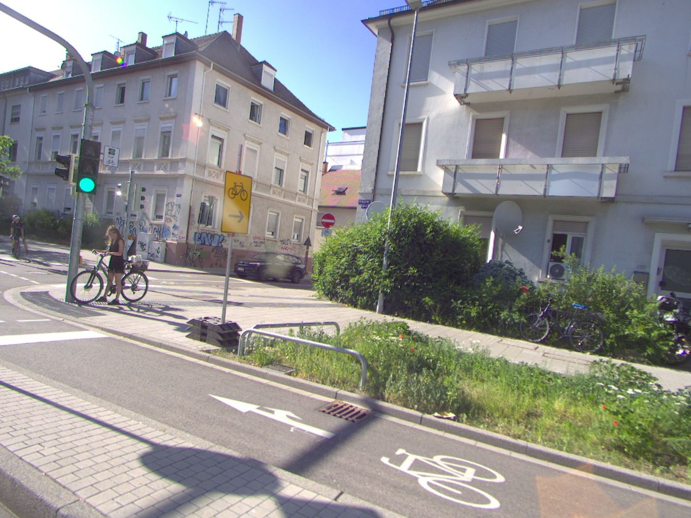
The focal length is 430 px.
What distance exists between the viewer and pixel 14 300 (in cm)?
894

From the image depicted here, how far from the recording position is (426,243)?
12.3 m

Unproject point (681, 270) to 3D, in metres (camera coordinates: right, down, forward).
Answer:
(10.51, 0.37, 13.81)

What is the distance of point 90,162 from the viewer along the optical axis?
8.91 meters

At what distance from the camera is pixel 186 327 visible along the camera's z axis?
7.62 m

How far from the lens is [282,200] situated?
31.4 meters

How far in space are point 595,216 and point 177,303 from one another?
13297 millimetres

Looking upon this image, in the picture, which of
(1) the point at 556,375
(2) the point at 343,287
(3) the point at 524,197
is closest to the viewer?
(1) the point at 556,375

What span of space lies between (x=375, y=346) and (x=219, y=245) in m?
22.4

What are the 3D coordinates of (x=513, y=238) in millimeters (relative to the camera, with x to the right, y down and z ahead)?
(6000, -694, 15611)

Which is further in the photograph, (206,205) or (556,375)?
(206,205)

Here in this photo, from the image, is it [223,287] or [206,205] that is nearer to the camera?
[223,287]

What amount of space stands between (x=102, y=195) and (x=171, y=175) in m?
7.03

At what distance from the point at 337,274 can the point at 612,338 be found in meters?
7.55

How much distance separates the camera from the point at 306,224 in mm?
34006

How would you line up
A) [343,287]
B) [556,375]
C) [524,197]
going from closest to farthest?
[556,375] < [343,287] < [524,197]

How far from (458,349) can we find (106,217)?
27.2 m

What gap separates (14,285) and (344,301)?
9321mm

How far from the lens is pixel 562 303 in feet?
34.6

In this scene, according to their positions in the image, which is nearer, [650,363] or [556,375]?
[556,375]

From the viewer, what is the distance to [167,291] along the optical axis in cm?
1333

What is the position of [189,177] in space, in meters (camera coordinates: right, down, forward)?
(-9.06, -4.56, 24.51)

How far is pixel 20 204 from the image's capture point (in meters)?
31.7
